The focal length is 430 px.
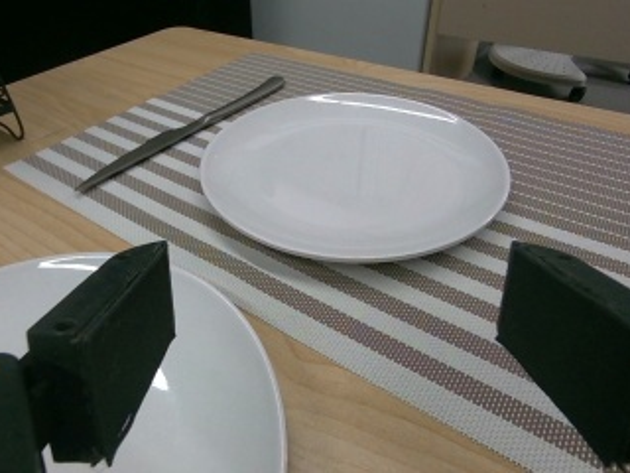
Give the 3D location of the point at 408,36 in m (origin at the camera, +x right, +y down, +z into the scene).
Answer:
(0.309, -0.664, 1.426)

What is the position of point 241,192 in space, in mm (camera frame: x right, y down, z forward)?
(-48, -29, 278)

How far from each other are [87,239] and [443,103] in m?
0.312

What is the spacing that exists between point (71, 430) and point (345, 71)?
0.442 metres

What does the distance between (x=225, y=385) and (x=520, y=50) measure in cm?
205.4

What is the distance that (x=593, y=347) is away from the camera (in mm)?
74

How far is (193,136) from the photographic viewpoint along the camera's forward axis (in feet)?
1.146

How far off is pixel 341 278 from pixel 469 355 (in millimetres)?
73

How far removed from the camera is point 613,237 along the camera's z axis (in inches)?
9.96

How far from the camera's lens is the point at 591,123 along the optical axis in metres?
0.359

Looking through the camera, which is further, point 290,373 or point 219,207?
point 219,207

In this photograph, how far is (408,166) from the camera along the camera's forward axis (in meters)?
0.304

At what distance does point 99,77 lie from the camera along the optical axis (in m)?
0.454

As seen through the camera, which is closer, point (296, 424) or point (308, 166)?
point (296, 424)

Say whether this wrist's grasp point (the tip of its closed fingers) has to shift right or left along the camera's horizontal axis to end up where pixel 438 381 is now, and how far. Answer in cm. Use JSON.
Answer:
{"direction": "right", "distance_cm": 4.8}

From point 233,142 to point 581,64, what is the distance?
2.156 m

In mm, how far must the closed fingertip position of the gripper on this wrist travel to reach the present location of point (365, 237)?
136

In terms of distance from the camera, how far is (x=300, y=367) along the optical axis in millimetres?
191

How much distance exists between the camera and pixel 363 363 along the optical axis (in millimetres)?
192

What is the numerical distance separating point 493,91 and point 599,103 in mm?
1626

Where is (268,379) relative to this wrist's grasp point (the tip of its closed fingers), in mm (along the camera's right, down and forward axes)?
(-22, 47, 47)

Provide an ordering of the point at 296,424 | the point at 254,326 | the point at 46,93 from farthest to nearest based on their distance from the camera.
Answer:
the point at 46,93, the point at 254,326, the point at 296,424

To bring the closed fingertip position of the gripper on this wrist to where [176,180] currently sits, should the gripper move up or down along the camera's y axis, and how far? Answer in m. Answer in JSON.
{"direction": "up", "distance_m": 0.047}

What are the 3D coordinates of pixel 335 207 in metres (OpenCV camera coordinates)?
(0.013, -0.018, 0.270)

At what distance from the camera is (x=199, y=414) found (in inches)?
6.58

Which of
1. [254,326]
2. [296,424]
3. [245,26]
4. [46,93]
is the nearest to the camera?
[296,424]

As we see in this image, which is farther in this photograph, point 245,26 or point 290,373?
point 245,26
